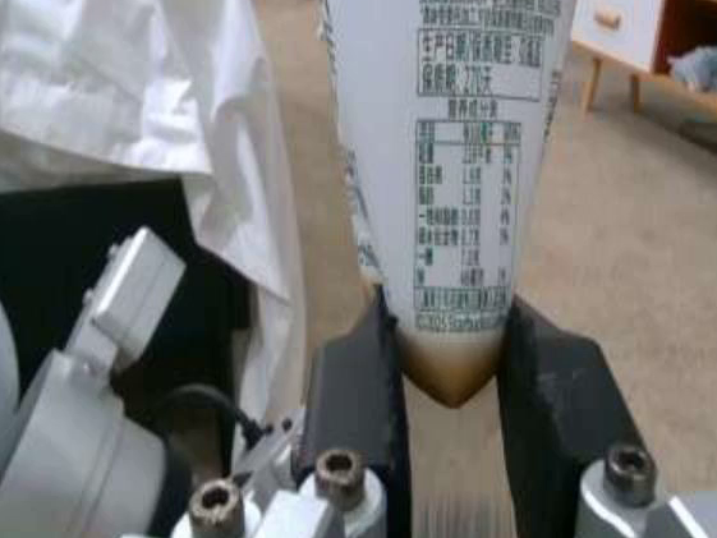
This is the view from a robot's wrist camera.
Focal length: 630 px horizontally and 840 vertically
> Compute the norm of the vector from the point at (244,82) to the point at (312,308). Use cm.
56.7 centimeters
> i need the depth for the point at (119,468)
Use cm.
26.2 centimeters
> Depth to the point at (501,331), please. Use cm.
11.1 centimeters
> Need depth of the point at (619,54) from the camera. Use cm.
202.6 centimeters
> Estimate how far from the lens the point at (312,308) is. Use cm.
119.4 centimeters
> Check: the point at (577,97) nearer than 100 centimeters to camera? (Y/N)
N
